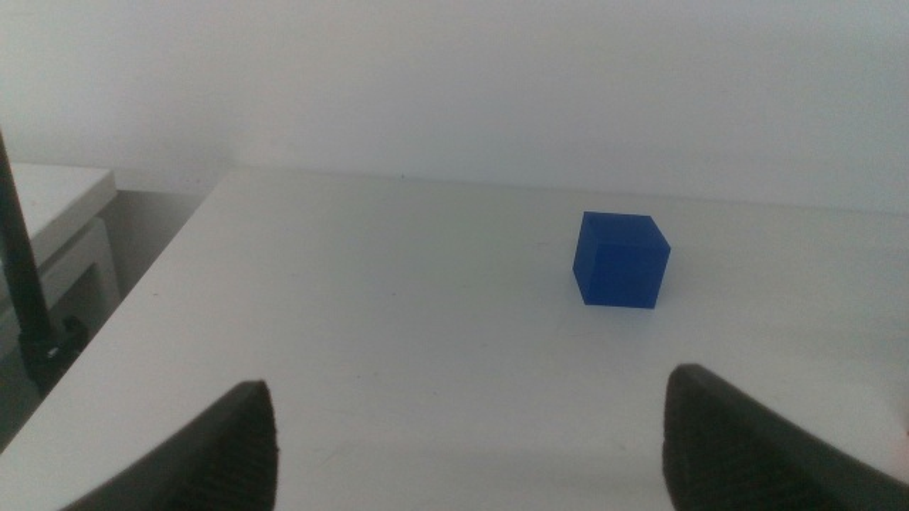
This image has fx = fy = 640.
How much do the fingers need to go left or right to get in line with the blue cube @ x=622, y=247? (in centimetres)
Right by 11.1 centimetres

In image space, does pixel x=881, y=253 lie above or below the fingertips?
Above

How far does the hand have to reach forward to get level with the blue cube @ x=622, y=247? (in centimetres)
About 30.7 centimetres

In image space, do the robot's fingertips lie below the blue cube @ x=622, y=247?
Yes

